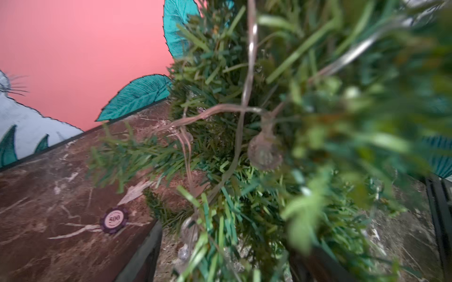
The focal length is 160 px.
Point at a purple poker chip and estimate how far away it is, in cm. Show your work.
Pixel: (113, 220)
Endpoints: (107, 210), (121, 228)
Size in the image = √((121 − 107)² + (228 − 210)²) = 23 px
Actual size ≈ 3.9 cm
Distance = focal length × actual size / size in the image = 160 × 3.9 / 23 = 27.1 cm
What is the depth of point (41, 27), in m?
0.268
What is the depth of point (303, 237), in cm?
7.3
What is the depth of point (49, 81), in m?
0.307
